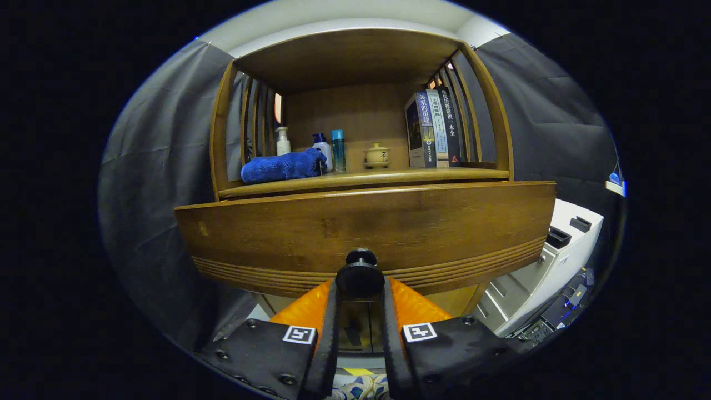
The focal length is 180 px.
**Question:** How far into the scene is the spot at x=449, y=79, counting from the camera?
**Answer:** 33.7 centimetres

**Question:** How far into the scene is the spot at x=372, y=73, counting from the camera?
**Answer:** 43.9 centimetres

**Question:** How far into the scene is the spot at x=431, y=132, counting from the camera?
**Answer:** 40.4 centimetres

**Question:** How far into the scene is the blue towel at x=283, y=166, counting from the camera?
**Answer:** 34.3 centimetres

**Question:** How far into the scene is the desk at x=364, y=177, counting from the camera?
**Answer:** 26.5 centimetres

